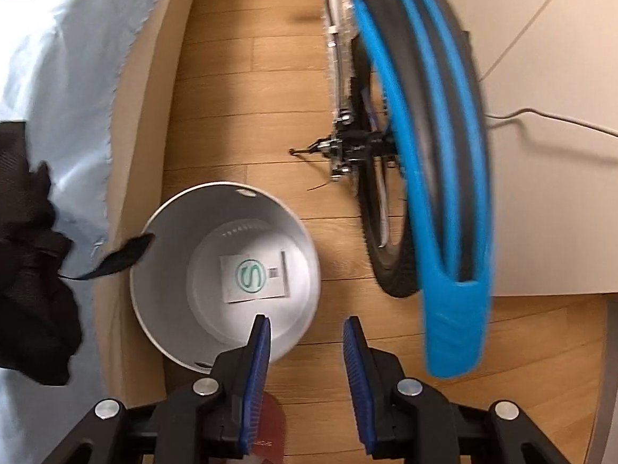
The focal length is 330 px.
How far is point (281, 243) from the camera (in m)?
0.60
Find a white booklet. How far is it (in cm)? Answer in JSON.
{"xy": [256, 278], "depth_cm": 58.7}
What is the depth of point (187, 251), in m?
0.55
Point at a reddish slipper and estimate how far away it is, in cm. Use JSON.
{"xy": [266, 439], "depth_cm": 54.7}
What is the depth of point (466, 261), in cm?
16.8
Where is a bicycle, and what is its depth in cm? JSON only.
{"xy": [412, 116], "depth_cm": 17.6}
